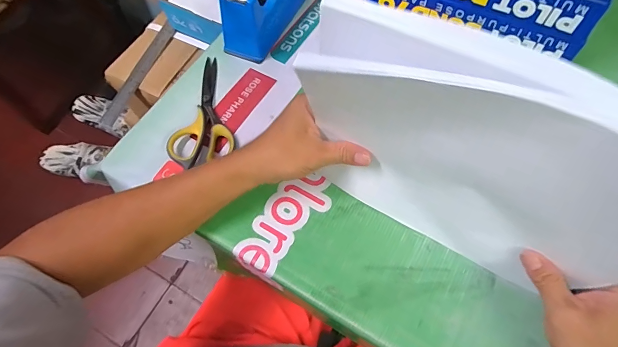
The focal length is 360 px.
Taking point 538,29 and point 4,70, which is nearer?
point 538,29

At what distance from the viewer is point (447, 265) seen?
369mm

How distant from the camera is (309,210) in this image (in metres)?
0.40

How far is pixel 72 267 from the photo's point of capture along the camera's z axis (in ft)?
1.01

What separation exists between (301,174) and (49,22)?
148.9 centimetres

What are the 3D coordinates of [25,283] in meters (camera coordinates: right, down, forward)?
(-0.210, 0.082, 0.269)

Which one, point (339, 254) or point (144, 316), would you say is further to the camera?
point (144, 316)

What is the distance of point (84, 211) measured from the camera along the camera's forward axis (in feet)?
1.05

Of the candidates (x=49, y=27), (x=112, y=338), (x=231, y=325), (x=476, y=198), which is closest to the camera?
(x=476, y=198)

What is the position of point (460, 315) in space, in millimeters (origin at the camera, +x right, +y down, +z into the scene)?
(145, 136, 347)

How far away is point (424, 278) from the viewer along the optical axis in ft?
1.19

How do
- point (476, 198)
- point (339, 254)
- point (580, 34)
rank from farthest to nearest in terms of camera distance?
point (580, 34) > point (339, 254) > point (476, 198)

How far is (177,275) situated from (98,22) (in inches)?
42.07

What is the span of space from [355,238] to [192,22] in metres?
0.53

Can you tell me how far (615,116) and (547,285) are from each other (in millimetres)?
180

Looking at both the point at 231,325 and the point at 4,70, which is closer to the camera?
the point at 231,325

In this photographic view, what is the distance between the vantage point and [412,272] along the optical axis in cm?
36.6

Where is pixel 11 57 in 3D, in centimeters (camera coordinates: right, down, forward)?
(-110.5, -43.4, 134.9)

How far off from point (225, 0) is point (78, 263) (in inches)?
12.66

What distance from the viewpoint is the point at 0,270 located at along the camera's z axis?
27.1cm

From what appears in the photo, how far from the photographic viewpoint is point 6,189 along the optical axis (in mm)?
1311

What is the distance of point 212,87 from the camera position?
0.46 metres

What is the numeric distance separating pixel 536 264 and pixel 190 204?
314mm
